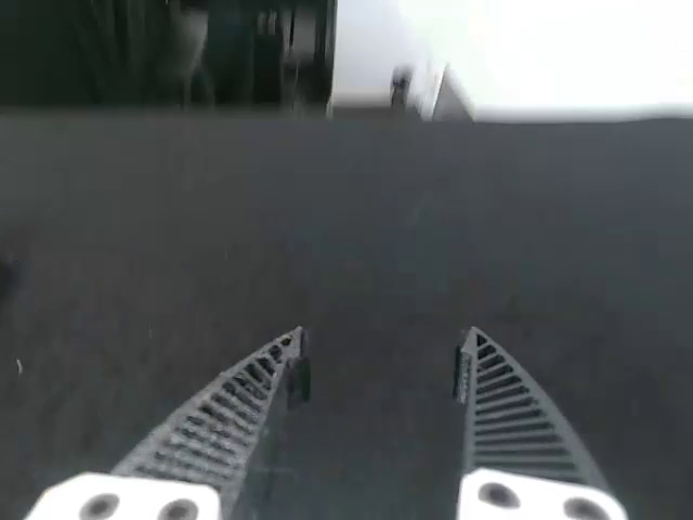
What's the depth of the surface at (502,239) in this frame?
12.8 inches.
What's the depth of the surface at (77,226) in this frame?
12.7 inches.
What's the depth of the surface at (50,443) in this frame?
9.2 inches.
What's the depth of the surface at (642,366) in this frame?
10.5 inches.
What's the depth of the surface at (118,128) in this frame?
15.4 inches.
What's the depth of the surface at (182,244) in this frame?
12.4 inches.
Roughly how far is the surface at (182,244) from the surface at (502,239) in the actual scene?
8.3 inches.
